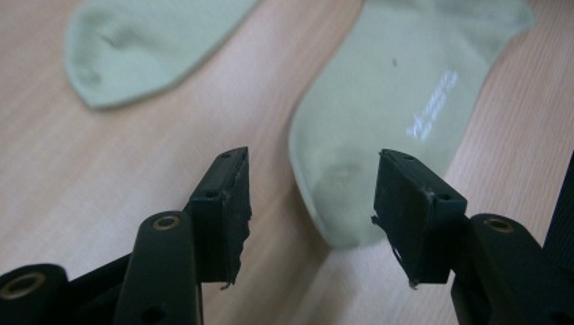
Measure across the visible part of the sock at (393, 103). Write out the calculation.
Actual size ≈ 7.9 cm
Edge pixels: (327, 63), (458, 142)
Apparent size = √((458 − 327)² + (142 − 63)²) = 153 px
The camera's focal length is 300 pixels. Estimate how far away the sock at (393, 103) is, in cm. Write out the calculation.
Distance = focal length × actual size ÷ apparent size = 300 × 7.9 ÷ 153 = 15.5 cm
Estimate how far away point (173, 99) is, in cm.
14.8
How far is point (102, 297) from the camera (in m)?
0.062
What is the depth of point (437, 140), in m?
0.145
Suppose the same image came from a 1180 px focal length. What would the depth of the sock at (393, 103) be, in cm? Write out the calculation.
Distance = focal length × actual size ÷ apparent size = 1180 × 7.9 ÷ 153 = 60.9 cm
